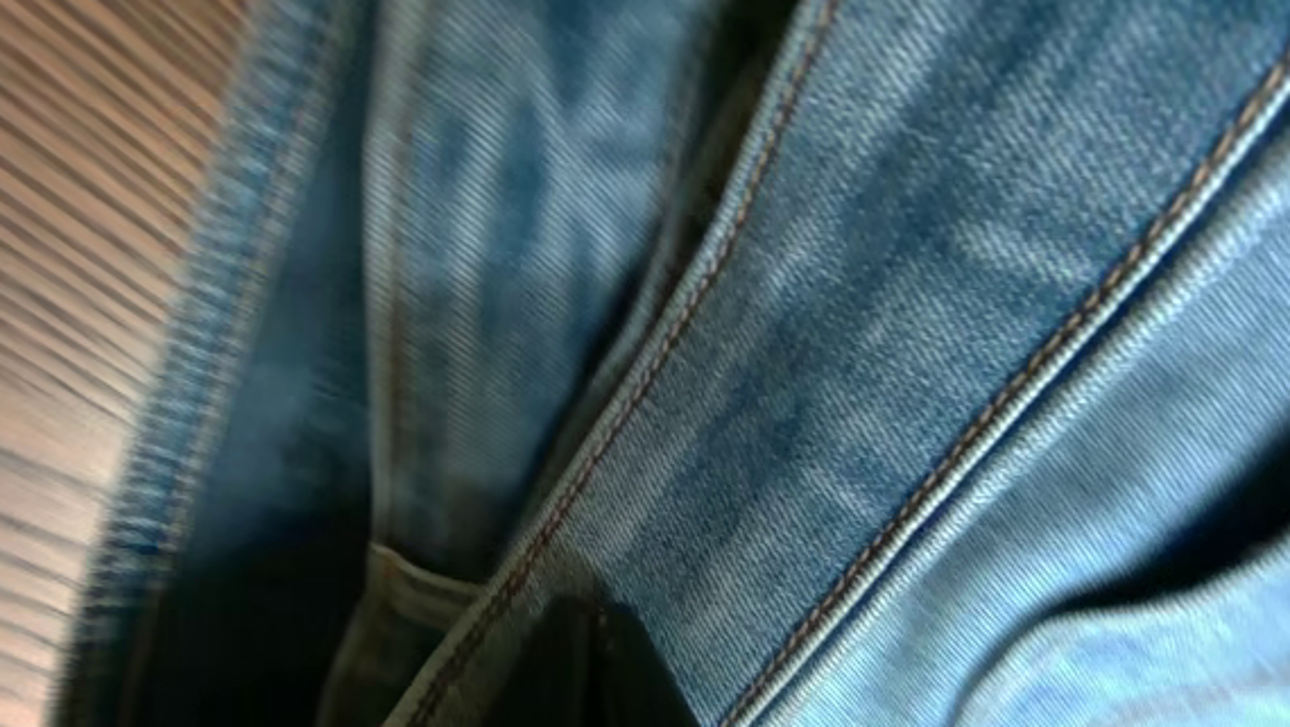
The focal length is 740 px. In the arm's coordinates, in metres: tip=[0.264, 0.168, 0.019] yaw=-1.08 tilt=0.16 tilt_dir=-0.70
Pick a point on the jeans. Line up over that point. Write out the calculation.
Jeans: pixel (752, 300)
Spot straight below the gripper: (566, 524)
Offset right in the image: about 0.029 m
Offset up in the image: about 0.035 m
Image right, in the arm's axes = (cos(yaw), sin(yaw)) = (cos(-1.08), sin(-1.08)) = (0.471, -0.882)
Image up, in the arm's axes = (-sin(yaw), cos(yaw)) = (0.882, 0.471)
Move = offset right * image right + offset up * image up = 0.029 * (0.471, -0.882) + 0.035 * (0.882, 0.471) = (0.045, -0.009) m
Goal = tip + move = (0.264, 0.168) + (0.045, -0.009) = (0.309, 0.159) m
Distance to move = sqrt(0.045^2 + (-0.009)^2) = 0.046 m
Lined up to begin with (within 0.02 m)? 0.046 >= 0.02, so no
